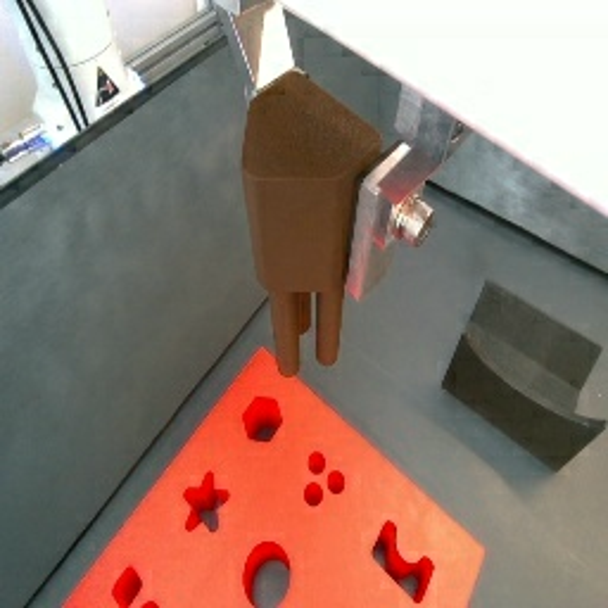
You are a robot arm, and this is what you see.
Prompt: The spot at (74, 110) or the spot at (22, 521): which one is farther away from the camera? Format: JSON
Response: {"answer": "spot at (74, 110)"}

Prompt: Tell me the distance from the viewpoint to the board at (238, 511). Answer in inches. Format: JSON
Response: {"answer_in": 11.7}

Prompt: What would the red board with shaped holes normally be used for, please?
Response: Fitting matching shaped pieces into its holes

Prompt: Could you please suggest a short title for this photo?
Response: Gripper Holding a Three-Pronged Brown Block

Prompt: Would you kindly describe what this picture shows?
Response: A gripper holds a brown block with three round pegs above a red board with variously shaped holes, while a dark block with a curved side rests on the grey surface to the right.

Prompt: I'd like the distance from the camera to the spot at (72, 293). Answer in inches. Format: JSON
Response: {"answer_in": 13.3}

